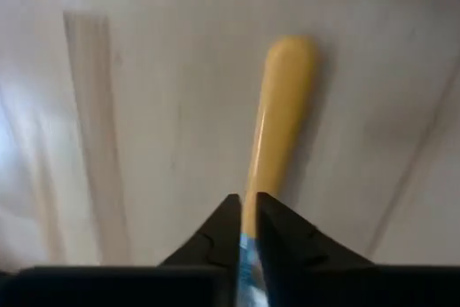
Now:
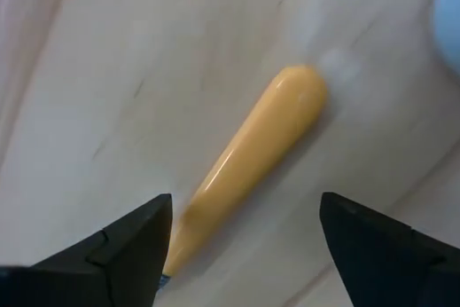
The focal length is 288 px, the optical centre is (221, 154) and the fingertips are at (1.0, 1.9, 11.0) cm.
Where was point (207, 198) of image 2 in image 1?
[261, 170]
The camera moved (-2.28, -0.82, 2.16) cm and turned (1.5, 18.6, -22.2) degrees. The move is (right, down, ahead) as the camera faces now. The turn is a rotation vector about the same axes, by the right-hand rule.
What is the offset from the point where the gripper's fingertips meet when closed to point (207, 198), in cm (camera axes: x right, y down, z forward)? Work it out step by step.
Same point in image 1: (261, 170)
Lens distortion: small
Without the rotation = (261, 170) rotated by (-1.5, -18.6, 22.2) degrees = (158, 174)
Disparity in x = 158 - 207 = -49 px
Pixels from centre = 158 - 221 = -63 px
Depth = (focal length · move right - pixels from centre · move ahead) / disparity = (288 · (-2.28) - (-63) · 2.16) / (-49) = (-656.64 - (-136.08)) / (-49) = -520.56 / (-49) = 10.6 cm
Right of the camera = (x - centre x) · depth / focal length = (207 - 221) · 10.6 / 288 = -0.5 cm
Down from the camera = (y - centre y) · depth / focal length = (198 - 154) · 10.6 / 288 = 1.6 cm
From the fingertips = (right, down, depth) - fingertips = (-0.5, 1.6, 10.6) - (1.0, 1.9, 11.0) = (-1.5, -0.3, -0.4) cm
Between the fingers? yes
